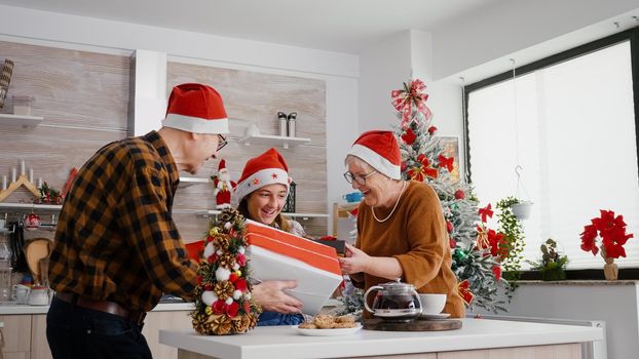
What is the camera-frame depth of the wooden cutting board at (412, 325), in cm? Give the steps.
Edge pixels: (362, 324), (462, 324)
Actual size parallel to the image plane ≈ 27.1 cm
Size in pixels = 462 − 362 = 100 px
Focal length ≈ 720 px
Distance from the camera = focal length × actual size / size in pixels = 720 × 27.1 / 100 = 195.1 cm
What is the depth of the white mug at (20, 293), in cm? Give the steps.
Edge pixels: (21, 284), (21, 303)
Actual size parallel to the image plane ≈ 11.6 cm
Size in pixels = 303 − 284 = 19 px
Distance from the camera = focal length × actual size / size in pixels = 720 × 11.6 / 19 = 439.6 cm
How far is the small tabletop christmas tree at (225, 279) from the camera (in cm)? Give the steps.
Edge pixels: (226, 208), (226, 335)
Actual size parallel to the image plane ≈ 31.5 cm
Size in pixels = 335 − 208 = 127 px
Distance from the camera = focal length × actual size / size in pixels = 720 × 31.5 / 127 = 178.6 cm
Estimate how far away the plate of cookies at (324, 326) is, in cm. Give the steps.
Edge pixels: (295, 327), (361, 326)
Actual size parallel to the image plane ≈ 16.7 cm
Size in pixels = √((361 − 295)² + (327 − 326)²) = 66 px
Distance from the camera = focal length × actual size / size in pixels = 720 × 16.7 / 66 = 182.2 cm
